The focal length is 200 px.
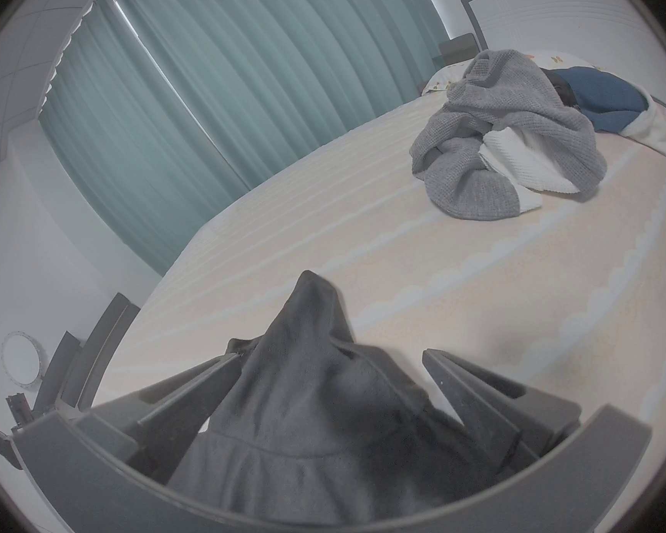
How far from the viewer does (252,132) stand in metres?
1.067

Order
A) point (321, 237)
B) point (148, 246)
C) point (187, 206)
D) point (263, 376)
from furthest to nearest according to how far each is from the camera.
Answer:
point (148, 246)
point (187, 206)
point (321, 237)
point (263, 376)

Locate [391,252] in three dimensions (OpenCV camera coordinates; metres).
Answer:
(0.056, -0.013, 0.186)

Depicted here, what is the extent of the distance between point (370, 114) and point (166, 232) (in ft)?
6.657

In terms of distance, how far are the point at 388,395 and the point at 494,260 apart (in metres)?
0.121

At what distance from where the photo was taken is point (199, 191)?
1.310 m

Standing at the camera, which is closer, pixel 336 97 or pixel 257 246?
pixel 257 246

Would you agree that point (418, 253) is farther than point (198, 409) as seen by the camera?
Yes

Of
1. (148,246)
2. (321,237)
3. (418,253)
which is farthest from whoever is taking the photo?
(148,246)

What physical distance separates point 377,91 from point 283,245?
1.267m

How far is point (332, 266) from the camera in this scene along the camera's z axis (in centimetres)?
21.6

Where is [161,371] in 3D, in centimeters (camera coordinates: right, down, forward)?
(-28.5, 18.1, 24.5)

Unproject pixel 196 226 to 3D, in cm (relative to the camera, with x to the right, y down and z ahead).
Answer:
(-120.1, -34.5, 151.2)

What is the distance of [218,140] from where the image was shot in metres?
1.075

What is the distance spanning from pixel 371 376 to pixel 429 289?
0.076m

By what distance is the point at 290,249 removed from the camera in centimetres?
29.2

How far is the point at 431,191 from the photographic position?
0.187 metres

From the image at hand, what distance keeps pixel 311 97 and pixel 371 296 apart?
131.7cm

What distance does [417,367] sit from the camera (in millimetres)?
110

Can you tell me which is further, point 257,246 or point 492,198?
point 257,246

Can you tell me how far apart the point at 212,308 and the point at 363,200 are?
0.295 meters

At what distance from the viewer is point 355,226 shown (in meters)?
0.248

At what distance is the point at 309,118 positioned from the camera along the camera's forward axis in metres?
1.041
